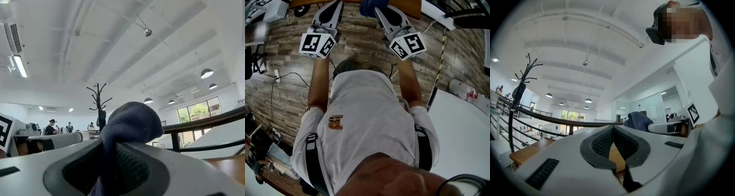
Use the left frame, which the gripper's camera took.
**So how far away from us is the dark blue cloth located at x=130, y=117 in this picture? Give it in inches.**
4.6 inches

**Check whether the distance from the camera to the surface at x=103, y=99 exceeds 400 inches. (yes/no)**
no

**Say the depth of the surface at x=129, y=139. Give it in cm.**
10.5 centimeters

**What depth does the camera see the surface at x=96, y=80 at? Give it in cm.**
591.6 centimeters

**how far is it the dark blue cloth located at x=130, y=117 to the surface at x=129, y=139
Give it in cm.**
2.5 centimeters

